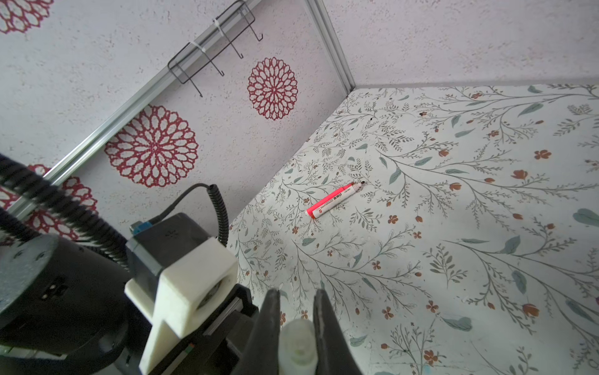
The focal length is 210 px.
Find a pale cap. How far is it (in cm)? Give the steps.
Location: (296, 344)
Edge pixels: (278, 346), (316, 346)
Span in the image = 316 - 278 = 38 px
Physical span ≈ 1.1 cm
Distance from the camera = focal length * physical span / span in the image = 210 * 1.1 / 38 = 6.1 cm
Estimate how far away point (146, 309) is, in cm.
10.5
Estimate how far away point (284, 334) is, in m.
0.067
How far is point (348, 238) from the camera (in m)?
0.384
